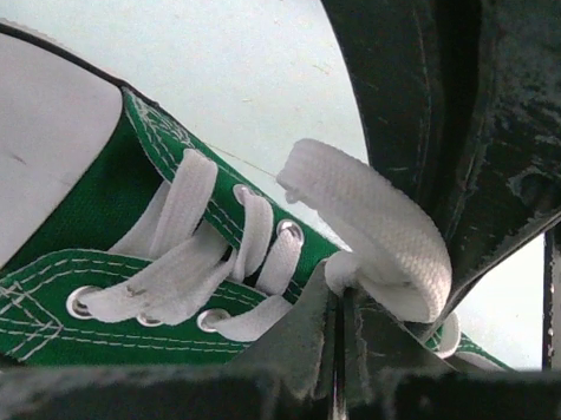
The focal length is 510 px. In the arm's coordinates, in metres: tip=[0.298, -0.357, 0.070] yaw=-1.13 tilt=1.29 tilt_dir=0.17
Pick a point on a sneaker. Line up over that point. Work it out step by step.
Sneaker: pixel (64, 241)
Spot straight below the gripper: (228, 293)
Offset right in the image ≈ -0.068 m
Offset up in the image ≈ 0.001 m
Image right, in the arm's axes = (cos(yaw), sin(yaw)) = (cos(-1.13), sin(-1.13)) = (0.427, -0.904)
Image up, in the arm's axes = (-sin(yaw), cos(yaw)) = (0.904, 0.427)
Move = offset right × image right + offset up × image up = -0.068 × (0.427, -0.904) + 0.001 × (0.904, 0.427) = (-0.028, 0.062) m
Goal = tip + move = (0.298, -0.357) + (-0.028, 0.062) = (0.270, -0.295) m
Length of the move = √((-0.028)² + 0.062²) = 0.068 m
Lined up to begin with (within 0.02 m)? 0.068 ≥ 0.02, so no
